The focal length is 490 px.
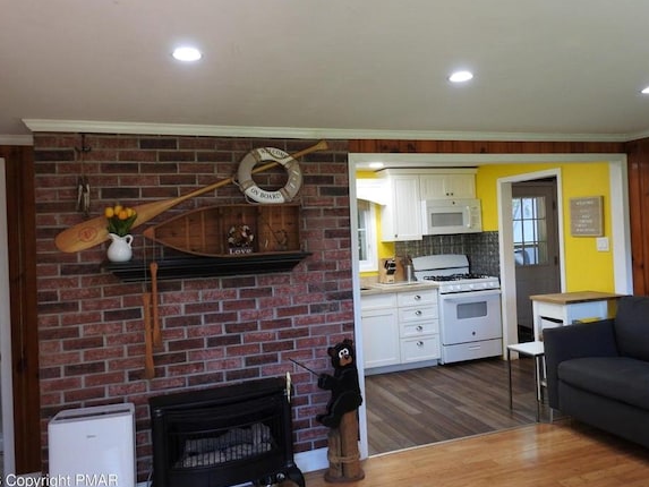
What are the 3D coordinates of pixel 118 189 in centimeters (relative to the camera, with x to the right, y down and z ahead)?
(-121, -32, 288)

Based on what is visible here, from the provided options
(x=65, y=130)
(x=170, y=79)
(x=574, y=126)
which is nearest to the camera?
(x=170, y=79)

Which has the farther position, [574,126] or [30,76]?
[574,126]

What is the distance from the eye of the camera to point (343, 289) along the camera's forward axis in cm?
336

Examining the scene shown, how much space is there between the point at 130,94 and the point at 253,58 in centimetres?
75

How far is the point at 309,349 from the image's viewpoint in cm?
327

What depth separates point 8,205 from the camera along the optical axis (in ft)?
10.5

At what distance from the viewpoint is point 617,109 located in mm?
3150

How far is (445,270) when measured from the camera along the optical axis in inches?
236

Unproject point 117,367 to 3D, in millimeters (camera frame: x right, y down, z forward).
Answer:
(-1207, 721, 2877)

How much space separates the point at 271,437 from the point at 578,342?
2396 millimetres

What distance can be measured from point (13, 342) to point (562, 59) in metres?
3.54

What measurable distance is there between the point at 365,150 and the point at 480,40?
1.61m

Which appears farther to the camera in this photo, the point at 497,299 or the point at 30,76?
the point at 497,299

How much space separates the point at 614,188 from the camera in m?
4.27

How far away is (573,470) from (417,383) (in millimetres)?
1935

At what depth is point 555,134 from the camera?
3.94 meters

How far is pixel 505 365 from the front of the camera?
17.8 feet

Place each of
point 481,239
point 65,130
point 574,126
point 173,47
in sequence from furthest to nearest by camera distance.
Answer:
point 481,239 > point 574,126 > point 65,130 > point 173,47

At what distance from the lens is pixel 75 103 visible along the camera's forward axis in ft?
7.92

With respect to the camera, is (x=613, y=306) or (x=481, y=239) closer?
(x=613, y=306)

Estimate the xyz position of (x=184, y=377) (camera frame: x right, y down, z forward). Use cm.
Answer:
(-85, 81, 299)

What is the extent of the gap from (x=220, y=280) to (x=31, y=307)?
4.31 feet
